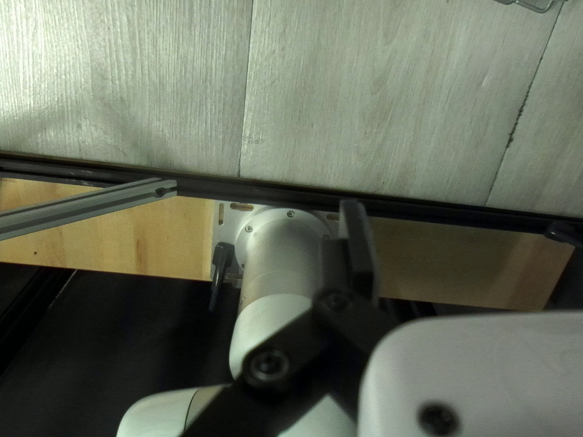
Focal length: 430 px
For this photo, is point (211,17) or point (234,252) closer to the camera? point (211,17)
Depth to point (270,298), please. Give it in meters. 0.394
How far does the camera sit from point (5,206)? Give it in meters. 0.536
What depth would a depth sensor at the camera report for point (394,390)? Give it in meters. 0.071
What is the distance between point (394,390) and point (211,17), measured point to point? Give it in meters. 0.436
